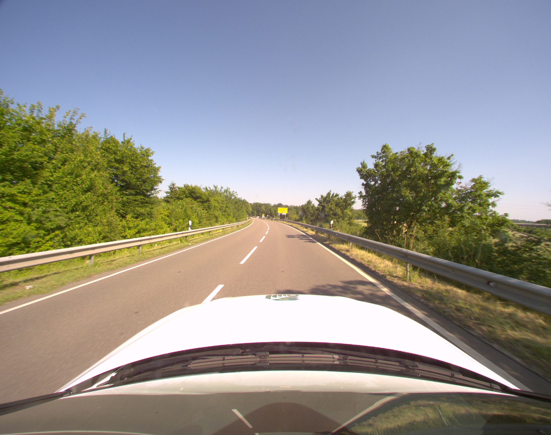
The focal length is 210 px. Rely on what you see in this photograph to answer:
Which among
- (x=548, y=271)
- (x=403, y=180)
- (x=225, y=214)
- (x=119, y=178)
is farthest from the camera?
(x=225, y=214)

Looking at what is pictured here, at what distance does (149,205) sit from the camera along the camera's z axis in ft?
45.8

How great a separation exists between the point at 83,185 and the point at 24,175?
1.49m

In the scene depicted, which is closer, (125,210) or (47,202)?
(47,202)

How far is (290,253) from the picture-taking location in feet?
28.1

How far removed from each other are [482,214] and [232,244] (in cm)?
1103

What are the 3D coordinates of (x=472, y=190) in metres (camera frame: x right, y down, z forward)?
(7.49, -0.99, 7.99)

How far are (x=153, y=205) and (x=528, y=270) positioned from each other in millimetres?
15748

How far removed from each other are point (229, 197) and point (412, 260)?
3765cm

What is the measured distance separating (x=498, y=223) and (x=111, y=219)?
655 inches

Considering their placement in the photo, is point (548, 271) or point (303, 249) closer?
point (548, 271)

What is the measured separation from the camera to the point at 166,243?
12.6 meters

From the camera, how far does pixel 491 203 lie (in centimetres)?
815

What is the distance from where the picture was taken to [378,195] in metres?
12.2

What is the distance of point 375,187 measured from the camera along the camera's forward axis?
13016mm

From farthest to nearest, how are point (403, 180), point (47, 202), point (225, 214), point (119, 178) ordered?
1. point (225, 214)
2. point (119, 178)
3. point (403, 180)
4. point (47, 202)

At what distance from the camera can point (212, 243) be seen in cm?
1195

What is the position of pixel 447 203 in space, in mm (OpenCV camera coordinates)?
(6643, -484, 8131)

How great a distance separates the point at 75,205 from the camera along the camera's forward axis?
836 cm

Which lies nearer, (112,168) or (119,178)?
(112,168)

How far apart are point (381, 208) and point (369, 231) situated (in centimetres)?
185

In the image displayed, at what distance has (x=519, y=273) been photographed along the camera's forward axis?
13.7 ft

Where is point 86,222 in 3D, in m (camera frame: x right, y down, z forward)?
(-8.38, 0.28, 8.97)
